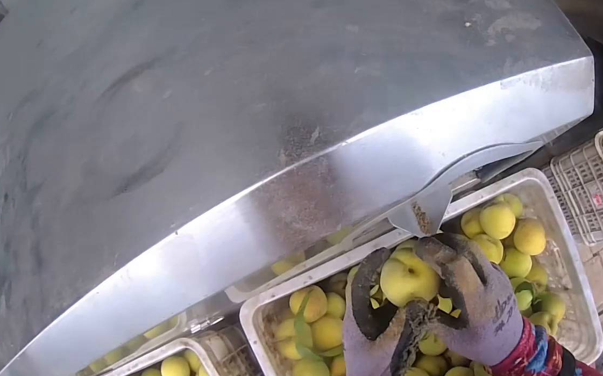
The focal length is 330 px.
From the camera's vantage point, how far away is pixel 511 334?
22.9cm

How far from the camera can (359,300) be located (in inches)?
11.74

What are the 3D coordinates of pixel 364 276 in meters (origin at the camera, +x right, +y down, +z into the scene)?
(0.060, 0.085, 0.305)

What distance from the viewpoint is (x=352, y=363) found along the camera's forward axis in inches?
10.87

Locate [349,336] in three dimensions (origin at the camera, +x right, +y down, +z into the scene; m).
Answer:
(0.042, 0.138, 0.286)

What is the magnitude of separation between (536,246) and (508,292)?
0.965 feet

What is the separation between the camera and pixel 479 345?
0.23 m

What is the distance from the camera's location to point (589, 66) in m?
0.16

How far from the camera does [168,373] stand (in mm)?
539

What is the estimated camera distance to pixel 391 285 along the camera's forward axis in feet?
0.92

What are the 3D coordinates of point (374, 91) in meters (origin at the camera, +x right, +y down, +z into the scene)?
(0.036, -0.052, 0.168)

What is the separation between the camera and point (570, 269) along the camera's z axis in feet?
1.32

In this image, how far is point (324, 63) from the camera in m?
0.18
